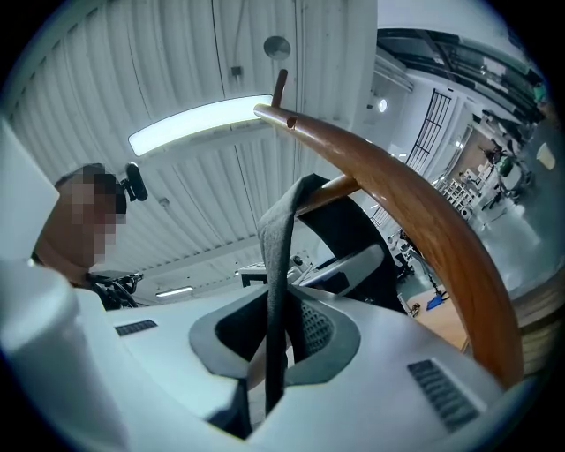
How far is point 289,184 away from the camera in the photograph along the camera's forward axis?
2.021m

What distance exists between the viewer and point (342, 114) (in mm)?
1336

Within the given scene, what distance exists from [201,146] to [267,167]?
2.713ft

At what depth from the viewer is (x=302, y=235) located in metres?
3.216

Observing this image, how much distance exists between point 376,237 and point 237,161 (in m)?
1.634

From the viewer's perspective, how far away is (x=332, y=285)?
12.3 centimetres

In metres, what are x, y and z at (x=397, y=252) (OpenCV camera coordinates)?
(4.283, 1.105, 3.941)

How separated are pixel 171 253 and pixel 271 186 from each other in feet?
7.396

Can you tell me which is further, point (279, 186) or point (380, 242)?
point (279, 186)

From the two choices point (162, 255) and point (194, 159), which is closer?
point (194, 159)

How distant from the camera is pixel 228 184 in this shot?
162.3 centimetres

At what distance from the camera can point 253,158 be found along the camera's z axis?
1.507 meters

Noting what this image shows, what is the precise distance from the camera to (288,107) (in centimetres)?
118.3

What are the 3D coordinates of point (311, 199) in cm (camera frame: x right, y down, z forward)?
(2.9, -2.2, 12.7)

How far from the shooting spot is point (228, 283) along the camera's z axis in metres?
3.686

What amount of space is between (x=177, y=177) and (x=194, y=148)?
1.388ft

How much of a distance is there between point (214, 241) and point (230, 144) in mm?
1760

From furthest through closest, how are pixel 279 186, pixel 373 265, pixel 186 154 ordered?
pixel 279 186, pixel 186 154, pixel 373 265

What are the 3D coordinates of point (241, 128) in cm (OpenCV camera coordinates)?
(-40.9, -97.3, 117.7)

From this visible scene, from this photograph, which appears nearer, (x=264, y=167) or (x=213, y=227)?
(x=264, y=167)

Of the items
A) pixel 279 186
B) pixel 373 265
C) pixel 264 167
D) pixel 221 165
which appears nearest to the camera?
pixel 373 265

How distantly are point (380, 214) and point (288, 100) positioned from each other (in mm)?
5946

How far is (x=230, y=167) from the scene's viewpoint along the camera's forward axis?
1.469 meters
